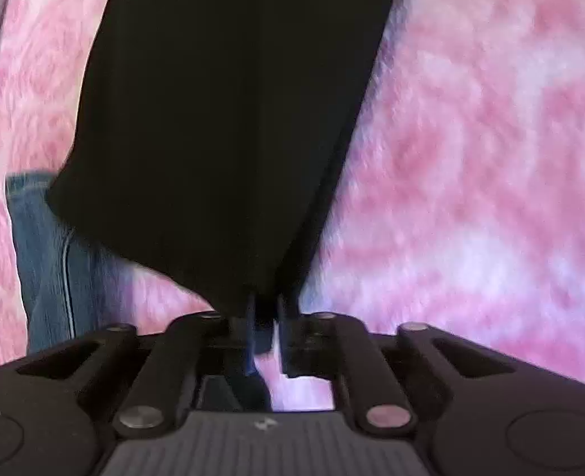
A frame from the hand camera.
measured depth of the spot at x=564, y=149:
12.5 cm
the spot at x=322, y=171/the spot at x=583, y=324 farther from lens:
The spot at x=322, y=171
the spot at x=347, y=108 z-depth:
16.3 cm
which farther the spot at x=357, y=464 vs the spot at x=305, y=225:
The spot at x=305, y=225
